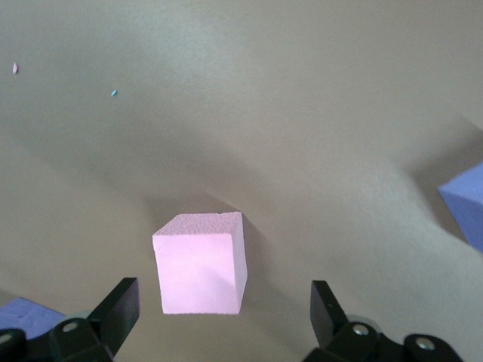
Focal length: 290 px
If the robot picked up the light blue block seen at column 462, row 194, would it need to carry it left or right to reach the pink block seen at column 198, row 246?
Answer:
Left.
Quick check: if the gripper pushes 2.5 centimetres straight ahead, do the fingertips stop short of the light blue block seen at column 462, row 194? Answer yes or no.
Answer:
Yes.
